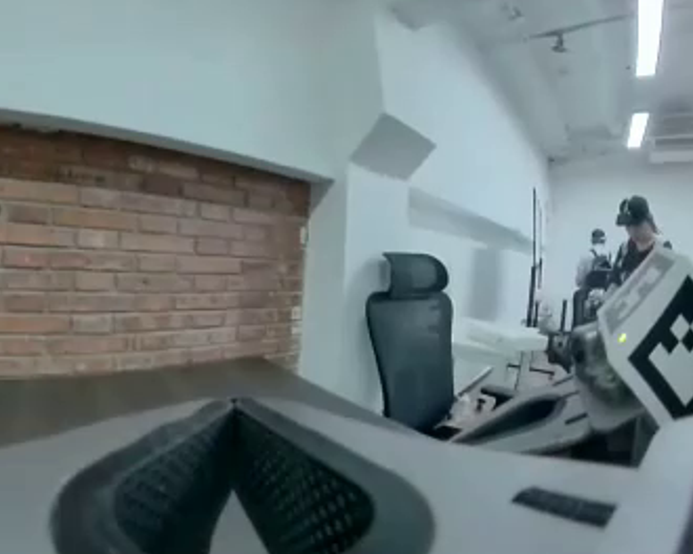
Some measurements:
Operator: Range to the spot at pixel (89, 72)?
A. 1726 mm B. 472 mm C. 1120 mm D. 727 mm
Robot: B
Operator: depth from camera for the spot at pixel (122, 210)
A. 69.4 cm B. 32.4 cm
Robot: A
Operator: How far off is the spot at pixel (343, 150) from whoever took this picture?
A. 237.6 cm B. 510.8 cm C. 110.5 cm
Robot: C
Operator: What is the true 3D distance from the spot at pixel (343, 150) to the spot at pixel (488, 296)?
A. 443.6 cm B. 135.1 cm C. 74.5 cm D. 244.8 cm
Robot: D
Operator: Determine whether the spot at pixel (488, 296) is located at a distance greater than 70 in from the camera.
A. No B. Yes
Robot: B
